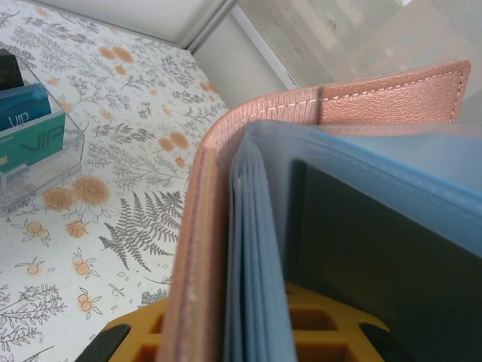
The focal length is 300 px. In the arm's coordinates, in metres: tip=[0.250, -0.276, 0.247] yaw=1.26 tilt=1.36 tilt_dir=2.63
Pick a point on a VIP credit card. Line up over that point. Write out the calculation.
VIP credit card: at (27, 143)
Where the gripper would land: (243, 291)
Error right in the image ~ -0.104 m
Error up in the image ~ 0.191 m
Image right, in the arm's axes = (cos(yaw), sin(yaw)) = (cos(1.26), sin(1.26)) = (0.306, 0.952)
Image up, in the arm's axes = (-sin(yaw), cos(yaw)) = (-0.952, 0.306)
Move = error right * image right + error up * image up = -0.104 * (0.306, 0.952) + 0.191 * (-0.952, 0.306) = (-0.214, -0.041) m
New position = tip + move = (0.250, -0.276) + (-0.214, -0.041) = (0.036, -0.317) m
Length of the move = sqrt((-0.214)**2 + (-0.041)**2) = 0.218 m
Already lined up (within 0.02 m)? 0.218 >= 0.02, so no
